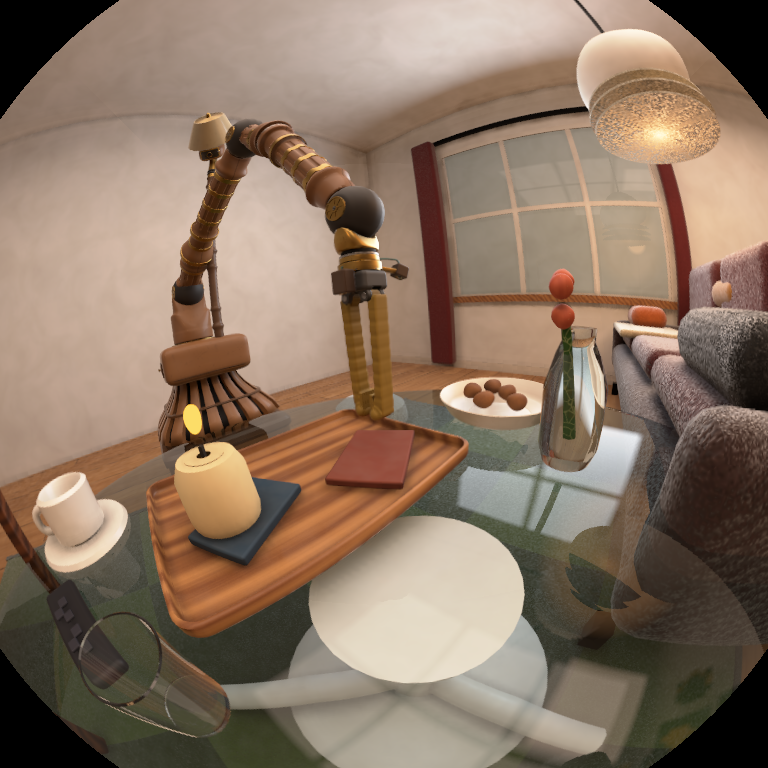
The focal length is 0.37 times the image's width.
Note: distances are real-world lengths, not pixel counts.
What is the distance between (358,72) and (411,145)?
1395 millimetres

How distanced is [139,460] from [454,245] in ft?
11.818

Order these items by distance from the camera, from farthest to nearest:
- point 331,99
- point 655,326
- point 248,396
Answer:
point 331,99 > point 655,326 > point 248,396

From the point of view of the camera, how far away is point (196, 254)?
2.547 ft

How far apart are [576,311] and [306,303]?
2.839m

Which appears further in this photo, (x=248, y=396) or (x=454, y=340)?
(x=454, y=340)

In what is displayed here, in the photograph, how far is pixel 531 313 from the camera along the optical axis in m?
2.497

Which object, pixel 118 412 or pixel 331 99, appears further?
pixel 331 99

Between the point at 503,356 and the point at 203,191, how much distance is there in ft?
11.709

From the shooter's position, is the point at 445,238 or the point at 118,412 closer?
the point at 118,412

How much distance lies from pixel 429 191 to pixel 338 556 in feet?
11.300

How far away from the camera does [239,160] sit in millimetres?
550

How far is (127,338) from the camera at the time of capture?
1.677 meters

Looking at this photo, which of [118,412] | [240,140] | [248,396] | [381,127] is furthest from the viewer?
[381,127]

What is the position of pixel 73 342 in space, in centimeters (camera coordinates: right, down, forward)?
(-257.8, -34.5, 127.6)

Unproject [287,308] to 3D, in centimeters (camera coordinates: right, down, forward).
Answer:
(-104.5, -81.8, 284.9)

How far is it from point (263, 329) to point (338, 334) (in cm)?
99.6

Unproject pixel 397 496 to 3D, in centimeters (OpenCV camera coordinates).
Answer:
(1.9, 15.6, 36.9)

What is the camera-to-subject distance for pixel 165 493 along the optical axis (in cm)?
36.6

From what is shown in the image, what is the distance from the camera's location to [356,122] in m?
2.395

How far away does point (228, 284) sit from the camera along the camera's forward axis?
2323 mm

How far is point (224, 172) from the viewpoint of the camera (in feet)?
1.805

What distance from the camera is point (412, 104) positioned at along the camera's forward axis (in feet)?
6.791
